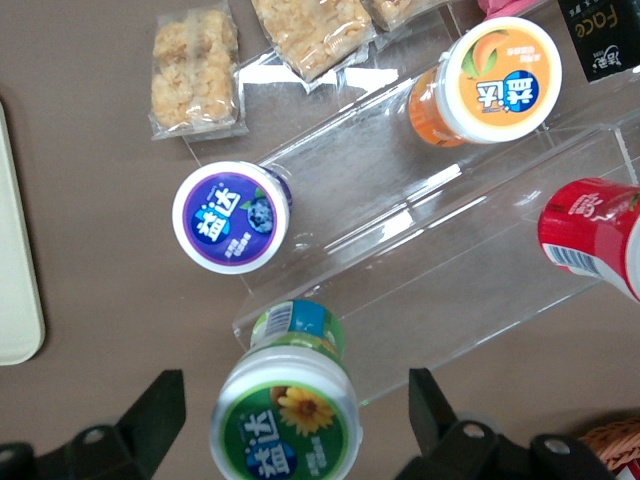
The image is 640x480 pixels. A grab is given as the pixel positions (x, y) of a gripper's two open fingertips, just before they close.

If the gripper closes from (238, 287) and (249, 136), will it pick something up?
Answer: Yes

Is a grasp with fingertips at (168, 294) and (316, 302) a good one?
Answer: No

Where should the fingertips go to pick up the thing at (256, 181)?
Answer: [[212, 148], [270, 275]]

